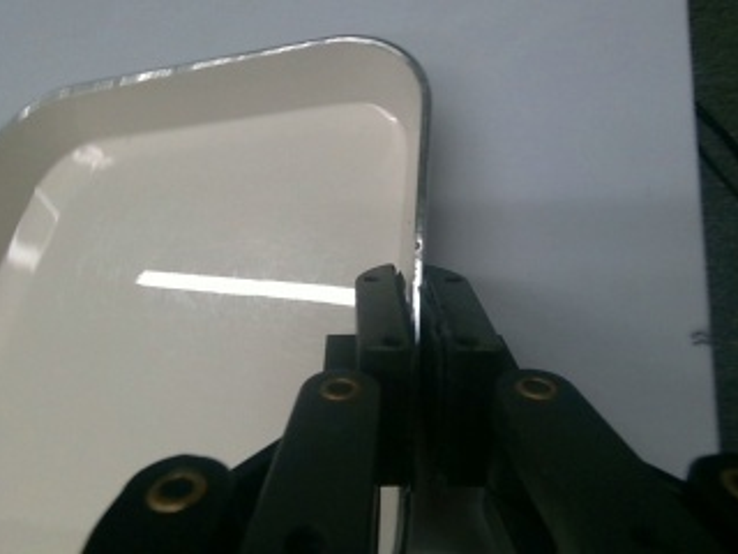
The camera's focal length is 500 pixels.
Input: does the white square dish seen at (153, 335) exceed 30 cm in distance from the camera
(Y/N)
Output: N
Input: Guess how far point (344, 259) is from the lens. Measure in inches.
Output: 5.0
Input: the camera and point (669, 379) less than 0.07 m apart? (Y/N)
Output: N
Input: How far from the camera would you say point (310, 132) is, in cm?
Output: 16.1
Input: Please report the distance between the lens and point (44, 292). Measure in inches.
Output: 6.8
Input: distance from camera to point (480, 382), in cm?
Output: 7.5
